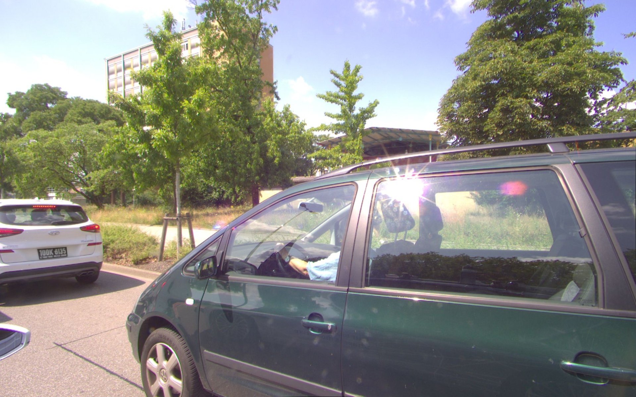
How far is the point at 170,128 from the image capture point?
789cm

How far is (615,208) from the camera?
1141 millimetres

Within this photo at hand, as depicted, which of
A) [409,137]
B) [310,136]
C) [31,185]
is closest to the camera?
[310,136]

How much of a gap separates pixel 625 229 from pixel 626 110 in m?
21.2

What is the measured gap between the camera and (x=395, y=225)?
170 centimetres

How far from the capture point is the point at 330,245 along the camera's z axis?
11.4 feet

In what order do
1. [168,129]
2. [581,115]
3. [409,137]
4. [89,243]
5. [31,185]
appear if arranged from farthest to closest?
[409,137] → [31,185] → [581,115] → [168,129] → [89,243]

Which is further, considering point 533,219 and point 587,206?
point 533,219

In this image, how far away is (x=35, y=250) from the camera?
17.3 feet

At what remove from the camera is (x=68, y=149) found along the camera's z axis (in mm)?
29194

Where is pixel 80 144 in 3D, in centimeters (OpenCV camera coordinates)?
(-2057, -500, 2817)

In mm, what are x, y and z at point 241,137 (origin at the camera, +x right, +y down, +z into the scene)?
(-2105, -1771, 8972)

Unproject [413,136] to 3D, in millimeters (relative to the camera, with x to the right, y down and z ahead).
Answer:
(12964, -8965, 44325)

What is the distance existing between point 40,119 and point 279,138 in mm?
51639

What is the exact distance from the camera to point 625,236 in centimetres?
114

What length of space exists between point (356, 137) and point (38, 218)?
518 inches

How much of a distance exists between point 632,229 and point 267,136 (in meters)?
19.4

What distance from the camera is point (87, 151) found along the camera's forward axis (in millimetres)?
30651

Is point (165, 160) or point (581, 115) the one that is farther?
point (581, 115)

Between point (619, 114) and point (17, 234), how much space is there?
2286cm

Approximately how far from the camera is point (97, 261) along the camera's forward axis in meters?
6.07

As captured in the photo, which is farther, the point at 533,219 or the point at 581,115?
the point at 581,115

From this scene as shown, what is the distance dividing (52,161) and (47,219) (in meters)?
25.0
